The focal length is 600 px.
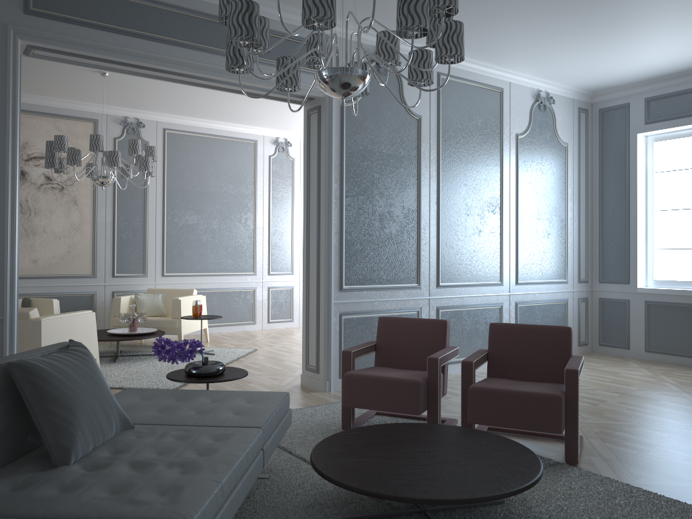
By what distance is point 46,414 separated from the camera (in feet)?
5.90

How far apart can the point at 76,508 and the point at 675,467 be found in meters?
2.67

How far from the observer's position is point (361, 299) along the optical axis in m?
4.62

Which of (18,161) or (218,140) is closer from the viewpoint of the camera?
(18,161)

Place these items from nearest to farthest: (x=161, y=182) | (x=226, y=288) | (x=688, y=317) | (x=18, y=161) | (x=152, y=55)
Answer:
(x=18, y=161)
(x=152, y=55)
(x=688, y=317)
(x=161, y=182)
(x=226, y=288)

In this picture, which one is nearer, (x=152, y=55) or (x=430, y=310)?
(x=152, y=55)

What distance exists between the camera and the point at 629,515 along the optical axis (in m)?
2.31

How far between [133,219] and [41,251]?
1.07 meters

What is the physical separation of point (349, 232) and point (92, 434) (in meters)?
2.86

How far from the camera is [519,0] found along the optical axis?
4057 millimetres

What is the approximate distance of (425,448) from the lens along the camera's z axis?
2390mm

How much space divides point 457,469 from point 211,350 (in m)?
4.43

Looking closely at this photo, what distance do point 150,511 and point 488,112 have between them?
478 cm

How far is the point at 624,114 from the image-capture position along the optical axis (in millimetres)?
6126

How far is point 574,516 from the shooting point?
230cm

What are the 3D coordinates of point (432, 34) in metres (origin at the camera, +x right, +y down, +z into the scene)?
(0.37, -0.91, 2.54)

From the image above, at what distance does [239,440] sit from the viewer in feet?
6.74

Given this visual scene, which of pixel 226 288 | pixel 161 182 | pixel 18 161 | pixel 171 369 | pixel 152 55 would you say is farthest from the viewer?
pixel 226 288

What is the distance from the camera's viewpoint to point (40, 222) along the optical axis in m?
6.62

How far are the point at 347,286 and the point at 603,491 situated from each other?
2.39 m

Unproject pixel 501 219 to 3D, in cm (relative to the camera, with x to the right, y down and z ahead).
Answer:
(144, -27, 556)

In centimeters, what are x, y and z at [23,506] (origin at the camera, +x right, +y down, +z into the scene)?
(-81, 65, 150)

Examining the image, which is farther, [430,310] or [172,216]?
[172,216]
